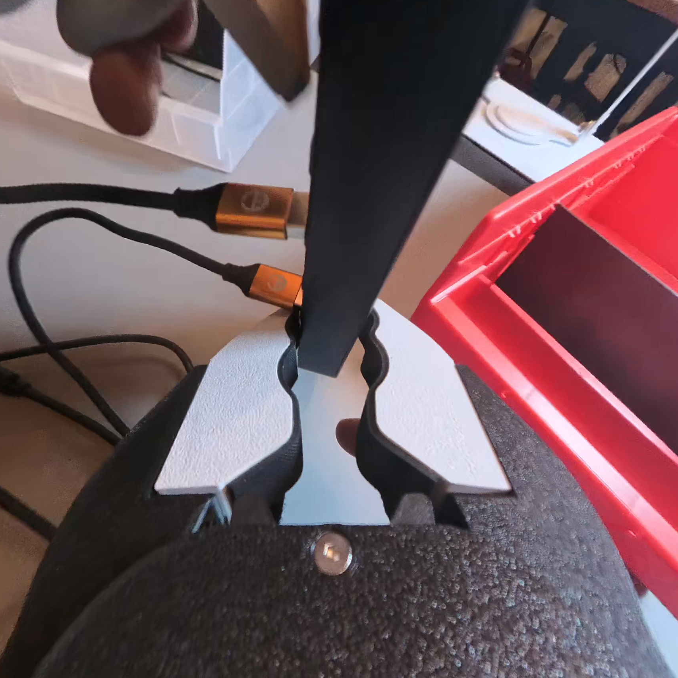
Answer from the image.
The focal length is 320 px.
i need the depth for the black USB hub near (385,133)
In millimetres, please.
47 mm
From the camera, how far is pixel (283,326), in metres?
0.110 m
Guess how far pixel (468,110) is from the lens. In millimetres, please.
42 mm
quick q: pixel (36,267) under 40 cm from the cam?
Yes
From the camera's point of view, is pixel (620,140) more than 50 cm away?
No
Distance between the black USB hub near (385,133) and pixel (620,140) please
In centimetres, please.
24.3 cm
